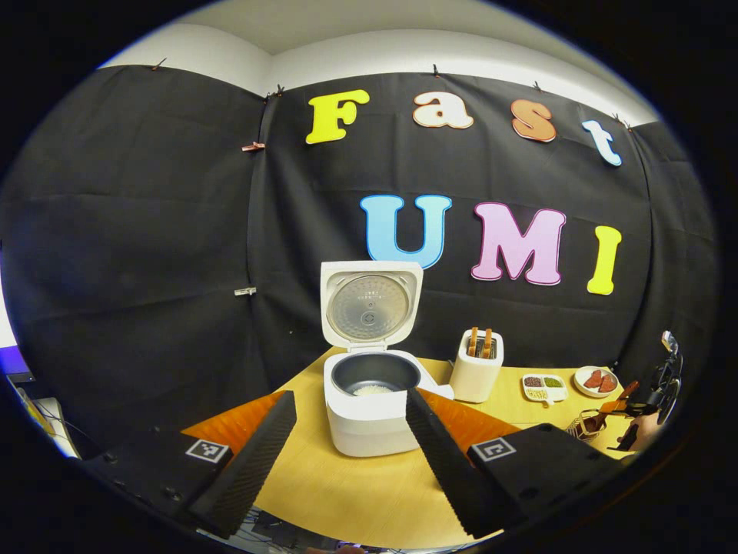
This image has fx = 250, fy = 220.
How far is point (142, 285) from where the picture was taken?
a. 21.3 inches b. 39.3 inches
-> a
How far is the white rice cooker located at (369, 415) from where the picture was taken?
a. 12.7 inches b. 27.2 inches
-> a
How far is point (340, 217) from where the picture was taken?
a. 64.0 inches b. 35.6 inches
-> b
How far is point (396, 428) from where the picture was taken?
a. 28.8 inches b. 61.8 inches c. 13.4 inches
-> c
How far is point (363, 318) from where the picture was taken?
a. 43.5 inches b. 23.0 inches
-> b
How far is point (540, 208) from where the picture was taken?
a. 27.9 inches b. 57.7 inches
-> a
